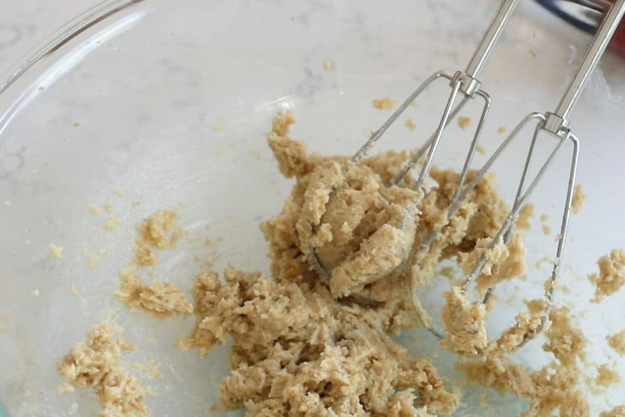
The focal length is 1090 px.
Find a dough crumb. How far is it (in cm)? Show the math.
Pixel: (151, 295)
Edges: (119, 283), (192, 309)
Apparent size = √((192 − 119)² + (309 − 283)²) = 77 px
Real size ≈ 2.7 cm
Distance from the camera = focal length × real size / apparent size = 1090 × 2.7 / 77 = 38.2 cm
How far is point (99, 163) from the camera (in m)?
0.393
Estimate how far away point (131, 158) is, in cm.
40.0
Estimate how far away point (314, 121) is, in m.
0.421
